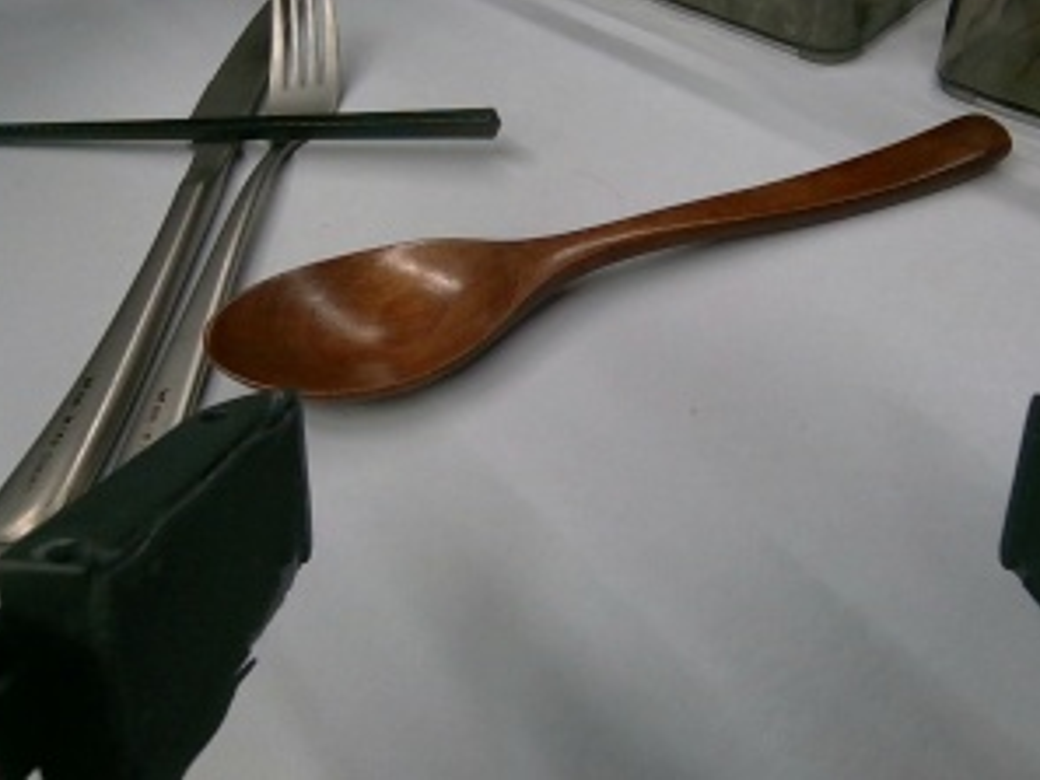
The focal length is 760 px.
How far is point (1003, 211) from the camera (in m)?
0.16
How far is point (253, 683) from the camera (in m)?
0.13
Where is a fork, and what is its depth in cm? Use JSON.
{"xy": [306, 43], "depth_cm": 25.6}
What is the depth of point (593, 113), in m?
0.21
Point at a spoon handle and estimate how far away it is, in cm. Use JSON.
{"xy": [950, 152], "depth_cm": 17.2}
